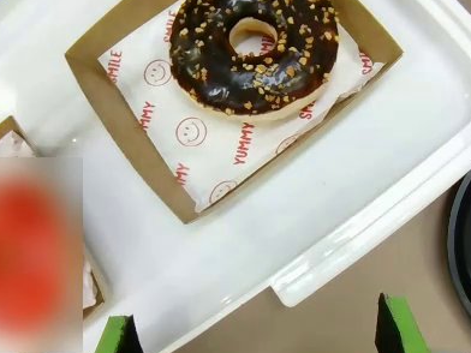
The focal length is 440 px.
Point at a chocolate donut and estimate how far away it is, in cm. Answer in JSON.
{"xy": [266, 87], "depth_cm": 20.7}
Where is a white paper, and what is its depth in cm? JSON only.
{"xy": [213, 150], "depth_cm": 24.2}
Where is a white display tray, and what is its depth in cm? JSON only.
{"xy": [293, 228], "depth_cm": 22.8}
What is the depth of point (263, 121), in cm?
23.6
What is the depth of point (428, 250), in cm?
21.8
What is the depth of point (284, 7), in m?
0.21
